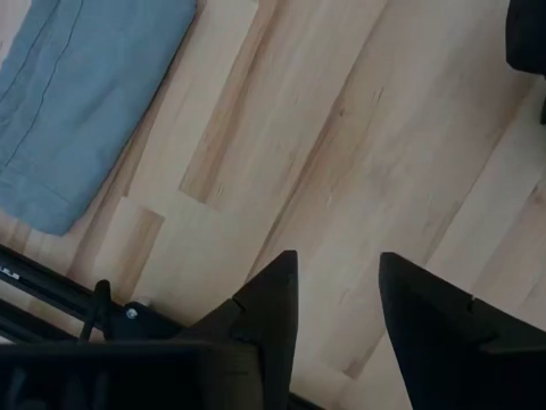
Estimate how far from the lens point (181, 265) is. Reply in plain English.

Roughly 35.3 cm.

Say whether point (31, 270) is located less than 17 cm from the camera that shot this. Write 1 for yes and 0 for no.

0

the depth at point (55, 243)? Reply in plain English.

36.8 cm from the camera.

